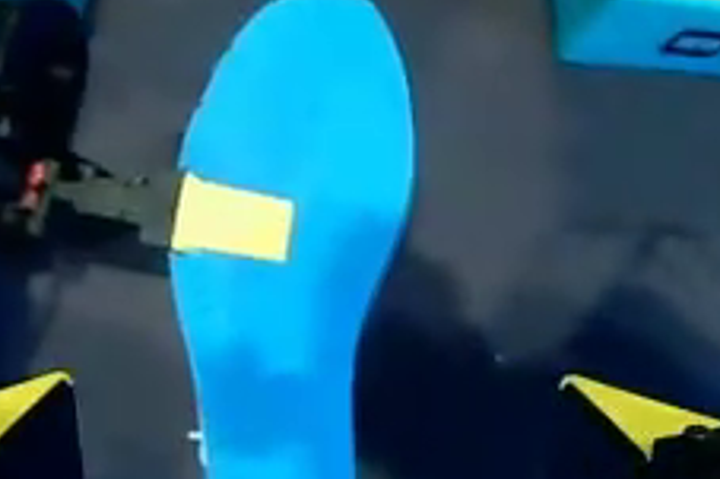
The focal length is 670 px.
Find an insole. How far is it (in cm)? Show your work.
Location: (306, 118)
Endpoints: (173, 278), (372, 296)
Span in pixels = √((372 − 173)² + (296 − 278)²) = 200 px
True span ≈ 7.3 cm
Depth = focal length × true span / span in pixels = 670 × 7.3 / 200 = 24.5 cm
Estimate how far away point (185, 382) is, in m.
0.49
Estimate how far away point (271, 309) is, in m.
0.24
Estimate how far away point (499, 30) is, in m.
0.55
